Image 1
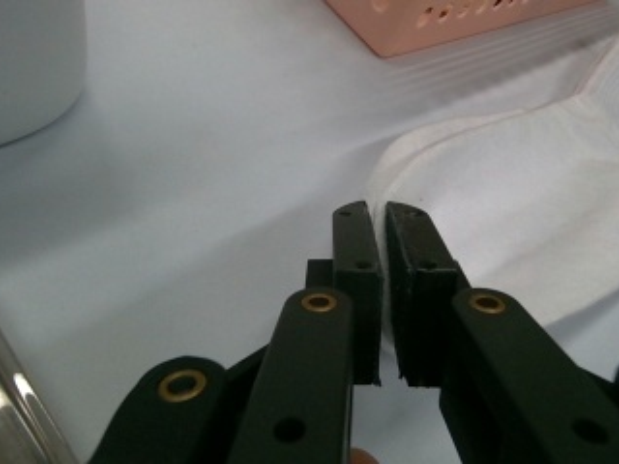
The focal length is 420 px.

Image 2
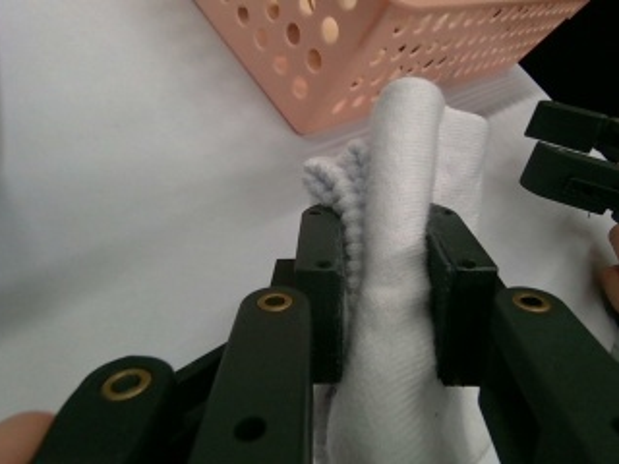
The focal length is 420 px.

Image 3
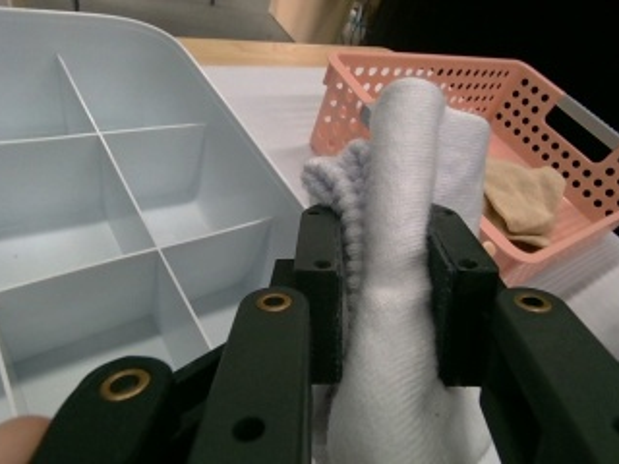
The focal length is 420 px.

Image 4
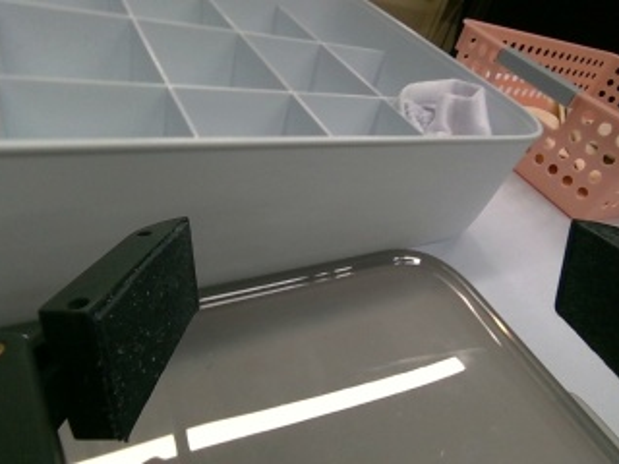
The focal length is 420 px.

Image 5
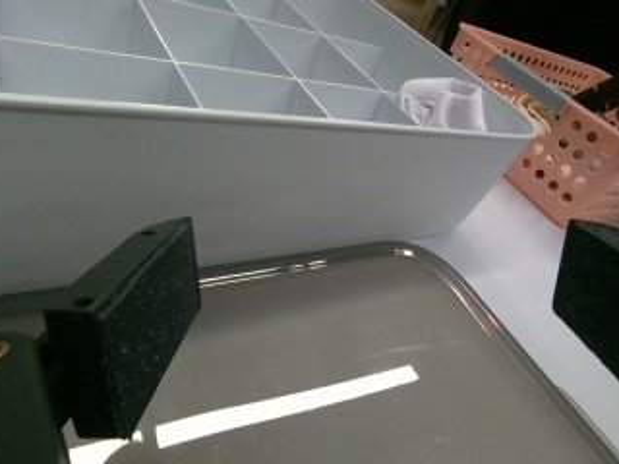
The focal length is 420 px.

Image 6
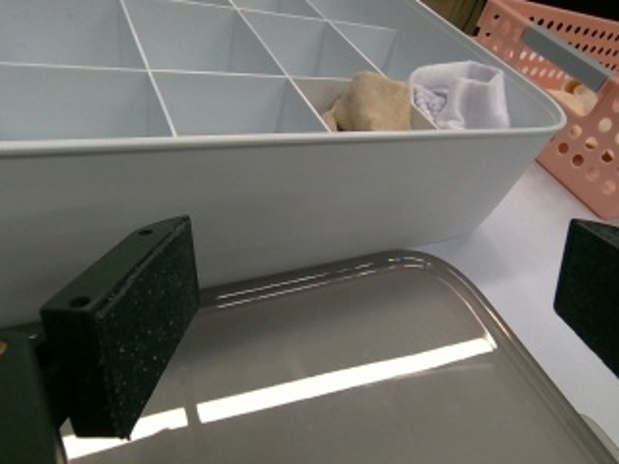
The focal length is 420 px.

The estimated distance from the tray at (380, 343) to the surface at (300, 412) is 4.4 centimetres.
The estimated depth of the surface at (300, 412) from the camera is 14.3 centimetres.
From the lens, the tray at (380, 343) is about 17.0 centimetres away.
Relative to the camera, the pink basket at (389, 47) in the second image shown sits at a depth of 16.7 centimetres.
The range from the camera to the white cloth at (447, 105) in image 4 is 24.0 centimetres.
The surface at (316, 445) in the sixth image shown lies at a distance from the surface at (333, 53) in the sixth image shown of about 23.0 centimetres.
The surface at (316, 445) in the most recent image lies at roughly 13.7 centimetres from the camera.
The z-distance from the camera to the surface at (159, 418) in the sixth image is 13.2 centimetres.
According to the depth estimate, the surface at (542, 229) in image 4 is 29.8 centimetres from the camera.
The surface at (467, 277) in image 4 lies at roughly 23.4 centimetres from the camera.
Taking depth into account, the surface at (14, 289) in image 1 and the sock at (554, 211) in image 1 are 17.9 centimetres apart.
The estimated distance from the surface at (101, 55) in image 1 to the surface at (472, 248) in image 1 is 13.9 centimetres.
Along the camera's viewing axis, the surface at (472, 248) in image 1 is 13.6 centimetres out.
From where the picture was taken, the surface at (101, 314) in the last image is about 6.4 centimetres away.
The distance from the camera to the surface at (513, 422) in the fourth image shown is 16.6 centimetres.
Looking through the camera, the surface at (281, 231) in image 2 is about 17.5 centimetres away.
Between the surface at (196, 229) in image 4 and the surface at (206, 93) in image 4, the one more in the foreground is the surface at (196, 229) in image 4.
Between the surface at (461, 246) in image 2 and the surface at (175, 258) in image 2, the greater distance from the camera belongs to the surface at (175, 258) in image 2.
